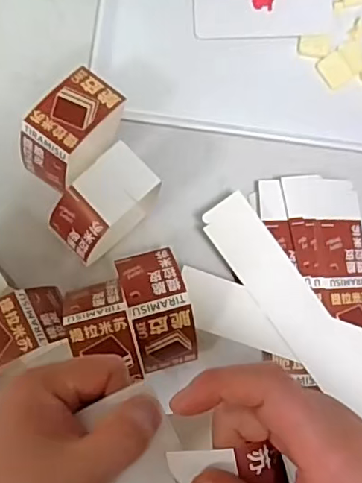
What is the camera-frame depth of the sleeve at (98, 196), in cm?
58.2
